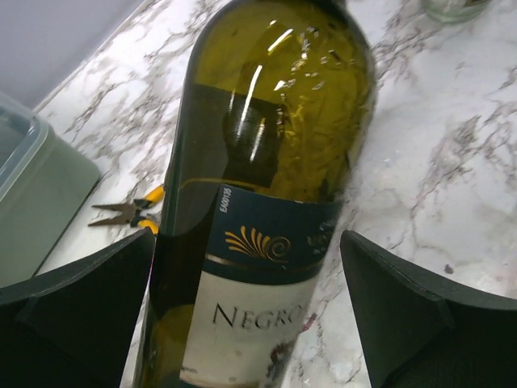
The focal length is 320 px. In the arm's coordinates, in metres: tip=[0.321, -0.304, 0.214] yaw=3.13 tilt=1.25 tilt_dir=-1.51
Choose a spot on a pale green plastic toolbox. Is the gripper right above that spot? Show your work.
Pale green plastic toolbox: at (47, 179)
Going straight down, the gripper lands at: (246, 238)
Gap right in the picture: about -0.257 m
Gap up in the picture: about 0.106 m
Picture right, in the arm's axes = (cos(yaw), sin(yaw)) = (cos(3.13), sin(3.13)) = (-1.000, 0.012)
Picture up, in the arm's axes = (-sin(yaw), cos(yaw)) = (-0.012, -1.000)
Move = gap right * picture right + gap up * picture up = -0.257 * (-1.000, 0.012) + 0.106 * (-0.012, -1.000) = (0.256, -0.109) m
New position = tip + move = (0.321, -0.304) + (0.256, -0.109) = (0.577, -0.413) m
Distance to move = sqrt(0.256^2 + (-0.109)^2) = 0.278 m
Lined up (within 0.02 m)? 0.278 >= 0.02, so no
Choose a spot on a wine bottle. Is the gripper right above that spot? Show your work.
Wine bottle: at (279, 97)
Going straight down, the gripper lands at: (246, 238)
Gap right in the picture: about 0.026 m
Gap up in the picture: about 0.032 m
Picture right, in the arm's axes = (cos(yaw), sin(yaw)) = (cos(3.13), sin(3.13)) = (-1.000, 0.012)
Picture up, in the arm's axes = (-sin(yaw), cos(yaw)) = (-0.012, -1.000)
Move = gap right * picture right + gap up * picture up = 0.026 * (-1.000, 0.012) + 0.032 * (-0.012, -1.000) = (-0.026, -0.032) m
New position = tip + move = (0.321, -0.304) + (-0.026, -0.032) = (0.295, -0.336) m
Distance to move = sqrt((-0.026)^2 + (-0.032)^2) = 0.041 m
Lined up (within 0.02 m)? 0.041 >= 0.02, so no
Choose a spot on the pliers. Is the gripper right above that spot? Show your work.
Pliers: at (132, 216)
Going straight down, the gripper lands at: (246, 238)
Gap right in the picture: about -0.190 m
Gap up in the picture: about 0.081 m
Picture right, in the arm's axes = (cos(yaw), sin(yaw)) = (cos(3.13), sin(3.13)) = (-1.000, 0.012)
Picture up, in the arm's axes = (-sin(yaw), cos(yaw)) = (-0.012, -1.000)
Move = gap right * picture right + gap up * picture up = -0.190 * (-1.000, 0.012) + 0.081 * (-0.012, -1.000) = (0.189, -0.083) m
New position = tip + move = (0.321, -0.304) + (0.189, -0.083) = (0.510, -0.387) m
Distance to move = sqrt(0.189^2 + (-0.083)^2) = 0.206 m
Lined up (within 0.02 m)? 0.206 >= 0.02, so no
